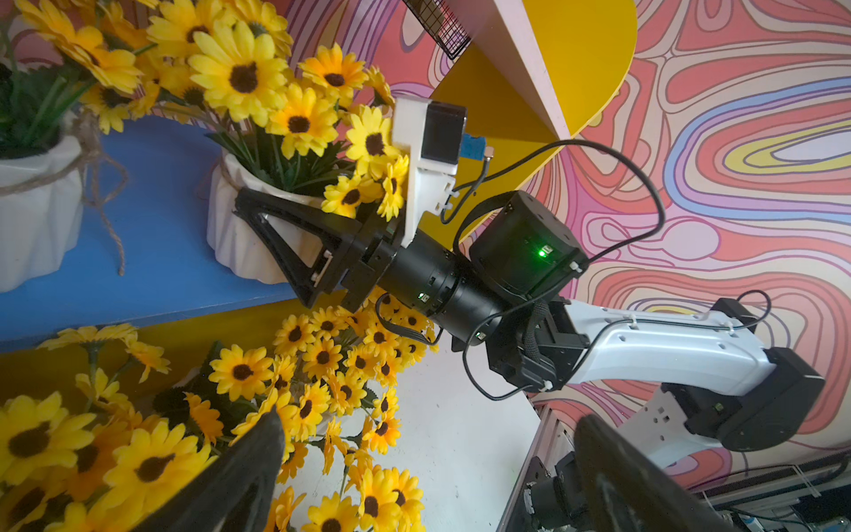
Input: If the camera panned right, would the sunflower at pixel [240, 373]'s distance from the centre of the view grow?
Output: yes
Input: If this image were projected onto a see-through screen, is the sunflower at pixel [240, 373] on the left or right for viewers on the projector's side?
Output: left
